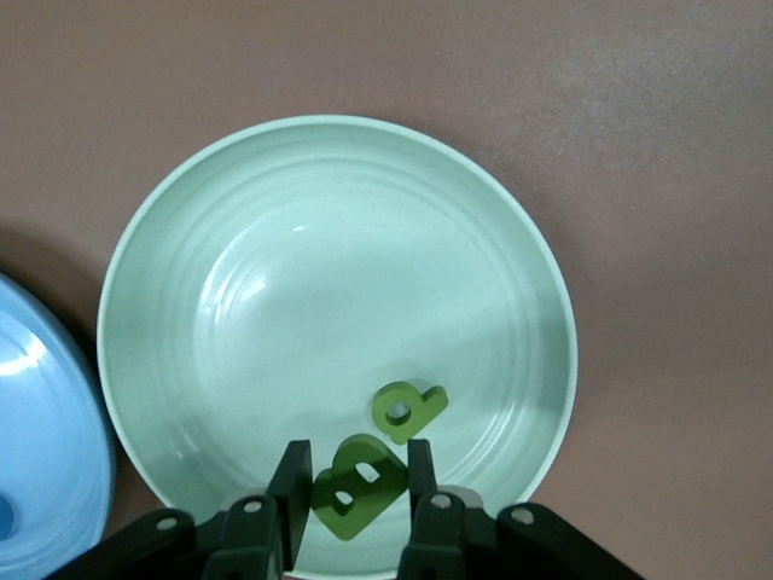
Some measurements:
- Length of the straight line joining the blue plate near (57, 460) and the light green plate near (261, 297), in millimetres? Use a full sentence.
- The estimated distance from the light green plate near (261, 297) to the blue plate near (57, 460) is 141 millimeters.
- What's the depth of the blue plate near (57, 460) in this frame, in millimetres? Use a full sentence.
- The blue plate near (57, 460) has a depth from the camera of 236 millimeters.
